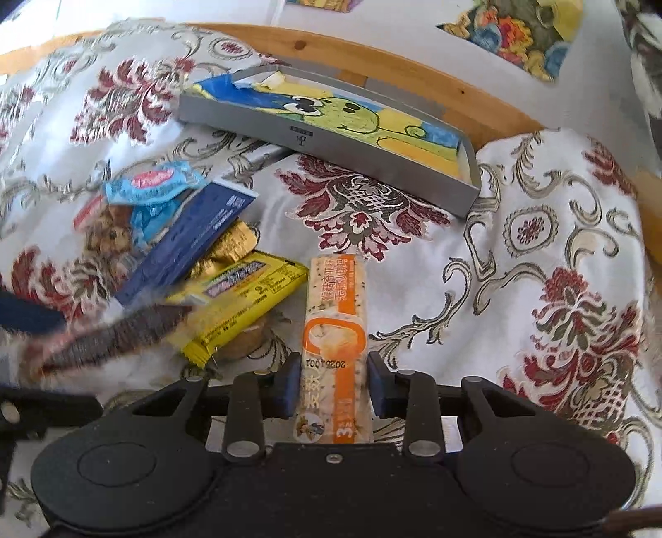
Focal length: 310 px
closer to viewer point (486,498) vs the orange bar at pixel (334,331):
point (486,498)
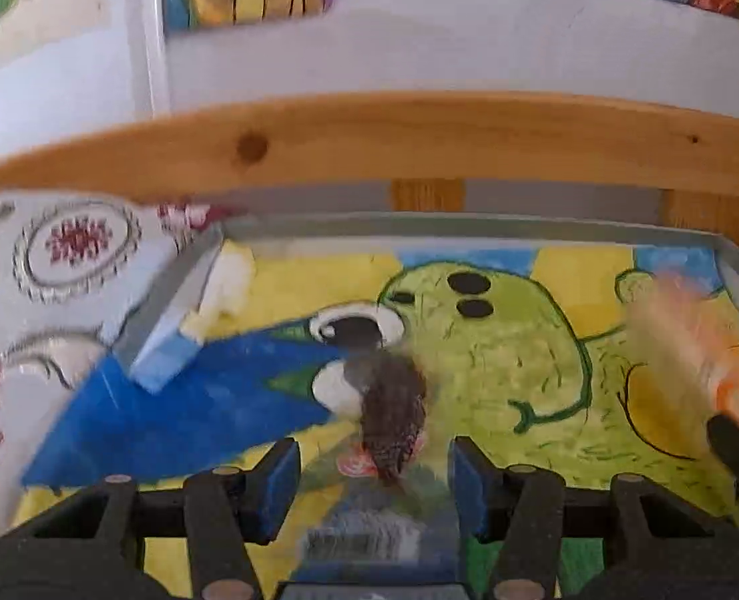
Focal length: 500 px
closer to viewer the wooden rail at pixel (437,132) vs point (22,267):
point (22,267)
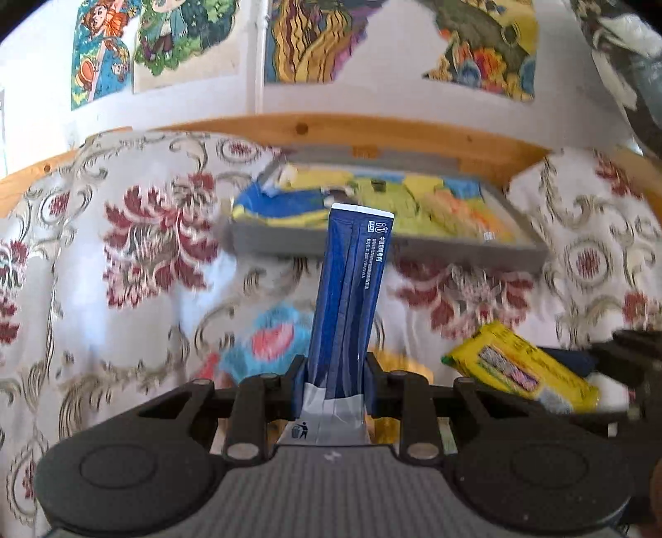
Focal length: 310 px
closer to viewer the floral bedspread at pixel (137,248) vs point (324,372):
point (324,372)
